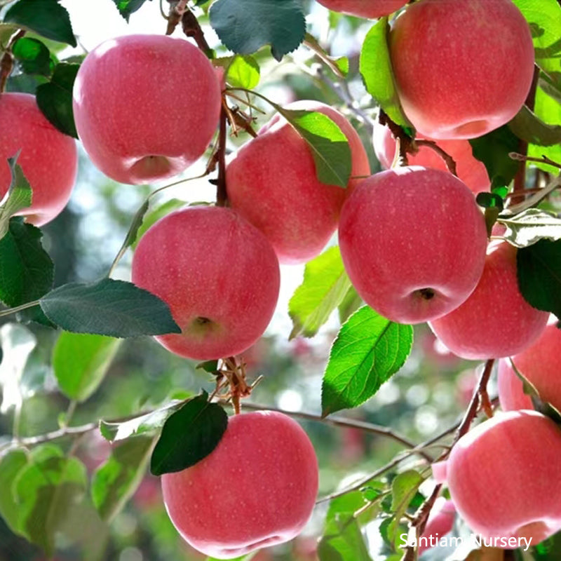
- I'm about to grab the red apple at (290, 185). How wide is it?
- 7.7 centimeters
- Let me know the depth of the apple tree leaf at (108, 309).
- 76.3 centimeters
- What is the depth value of the red apple at (290, 185)?
- 86.4 centimeters
